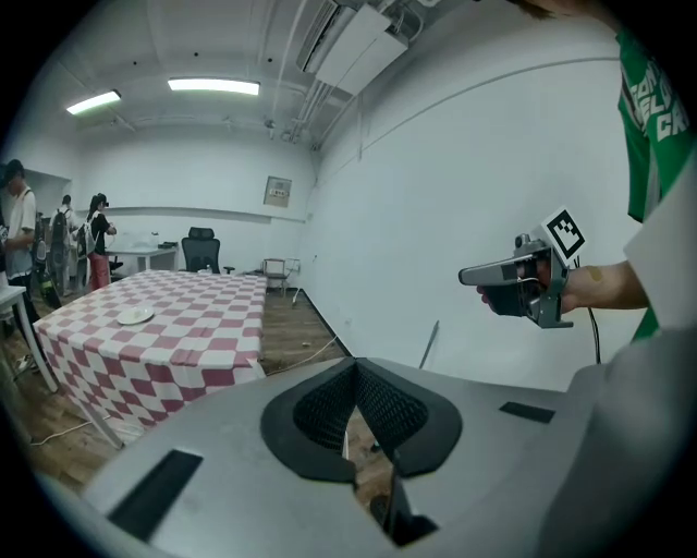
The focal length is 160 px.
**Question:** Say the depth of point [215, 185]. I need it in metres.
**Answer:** The camera is 2.132 m from point [215, 185].

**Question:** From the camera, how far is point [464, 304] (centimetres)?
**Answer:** I'd say 65.7 cm.

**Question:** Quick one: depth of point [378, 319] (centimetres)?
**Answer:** Depth: 118.4 cm.

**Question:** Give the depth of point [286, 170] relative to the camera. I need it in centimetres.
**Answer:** It's roughly 266.8 cm from the lens.

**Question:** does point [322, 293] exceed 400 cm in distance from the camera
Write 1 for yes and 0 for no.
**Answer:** 0

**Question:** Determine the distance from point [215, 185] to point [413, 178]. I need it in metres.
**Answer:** 3.163 m

